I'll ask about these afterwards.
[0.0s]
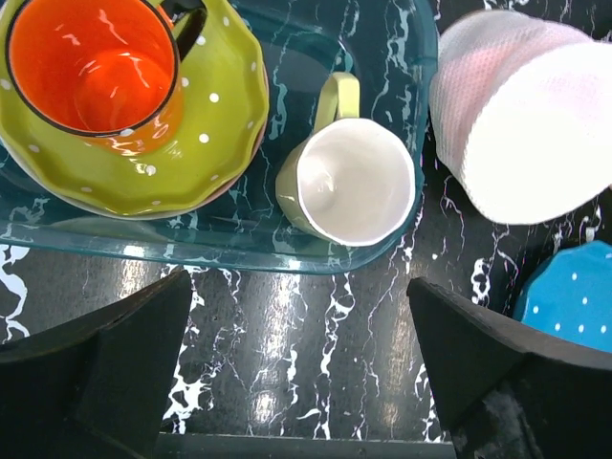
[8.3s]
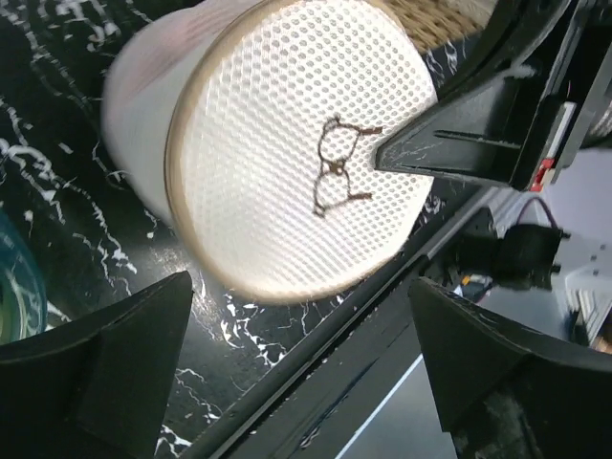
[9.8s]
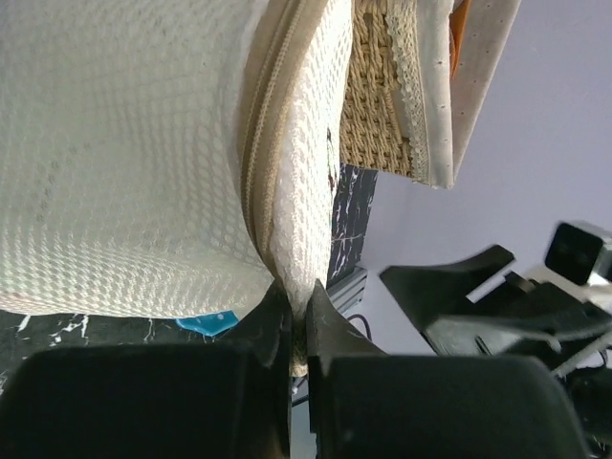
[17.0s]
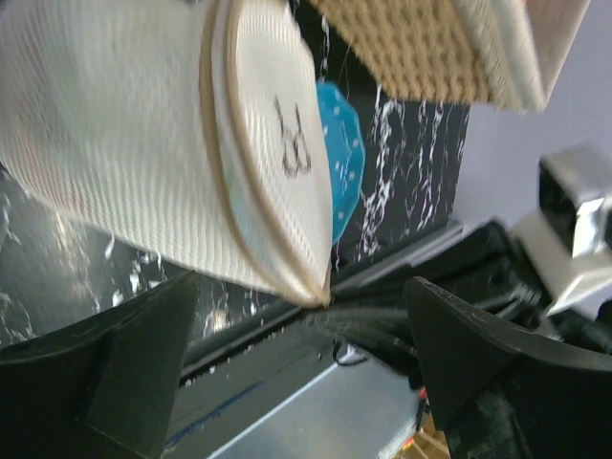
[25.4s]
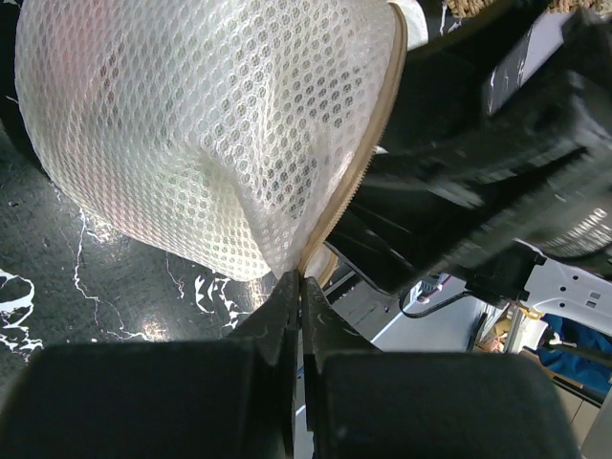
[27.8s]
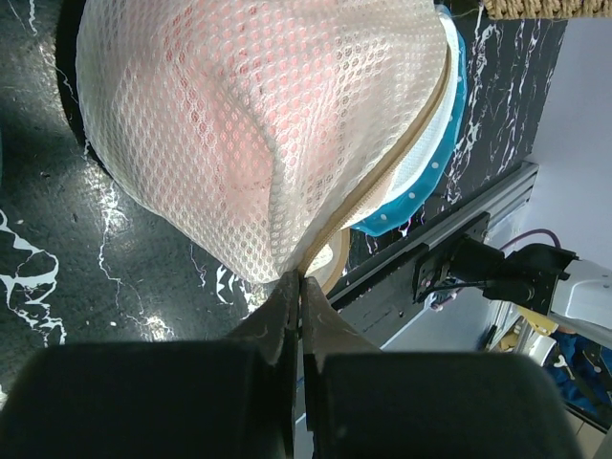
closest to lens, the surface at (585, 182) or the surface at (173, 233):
the surface at (173, 233)
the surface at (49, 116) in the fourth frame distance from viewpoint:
16.2 cm
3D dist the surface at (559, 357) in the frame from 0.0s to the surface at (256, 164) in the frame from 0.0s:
29.7 cm
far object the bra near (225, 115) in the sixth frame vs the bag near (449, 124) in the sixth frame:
the bag
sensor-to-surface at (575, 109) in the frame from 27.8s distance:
62.4 cm
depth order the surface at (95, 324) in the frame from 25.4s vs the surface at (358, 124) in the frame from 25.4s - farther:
the surface at (95, 324) in the frame from 25.4s
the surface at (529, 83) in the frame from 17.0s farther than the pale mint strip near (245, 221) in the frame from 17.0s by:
15.7 cm
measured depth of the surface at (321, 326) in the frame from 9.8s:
9.0 cm
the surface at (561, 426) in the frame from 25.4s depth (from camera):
3.0 cm
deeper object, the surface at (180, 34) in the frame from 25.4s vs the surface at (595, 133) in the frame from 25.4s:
the surface at (180, 34) in the frame from 25.4s
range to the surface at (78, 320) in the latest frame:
21.5 cm
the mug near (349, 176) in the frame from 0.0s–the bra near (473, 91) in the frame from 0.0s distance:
13.0 cm
